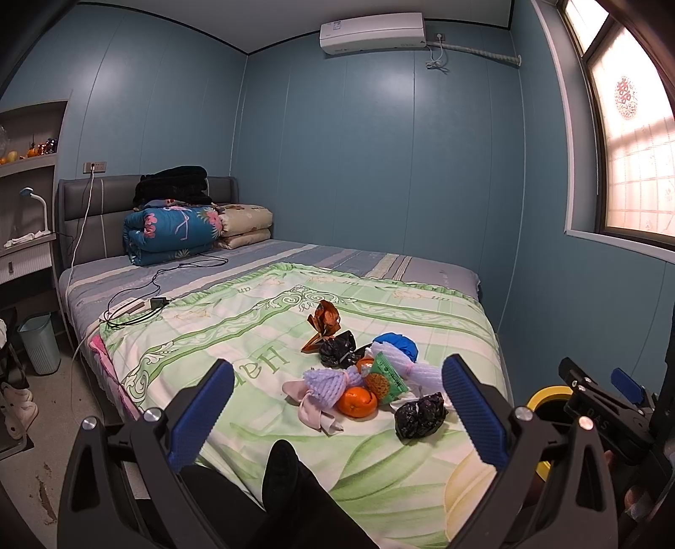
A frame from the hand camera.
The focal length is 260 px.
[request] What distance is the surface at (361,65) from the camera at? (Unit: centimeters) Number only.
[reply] 159.3
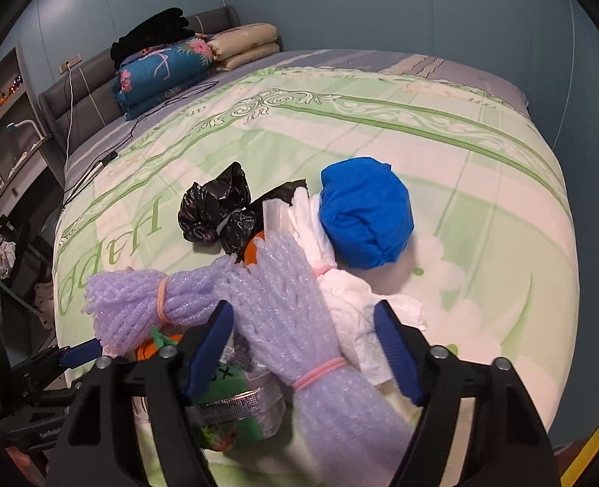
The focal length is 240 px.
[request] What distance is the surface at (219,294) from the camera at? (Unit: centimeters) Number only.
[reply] 12.7
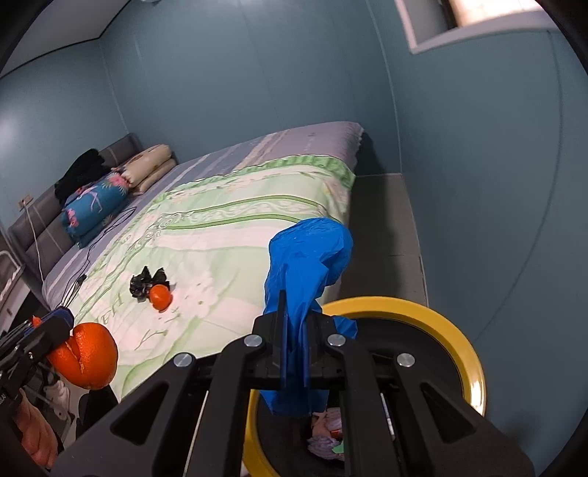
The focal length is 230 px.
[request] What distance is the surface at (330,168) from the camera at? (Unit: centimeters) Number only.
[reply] 76.6
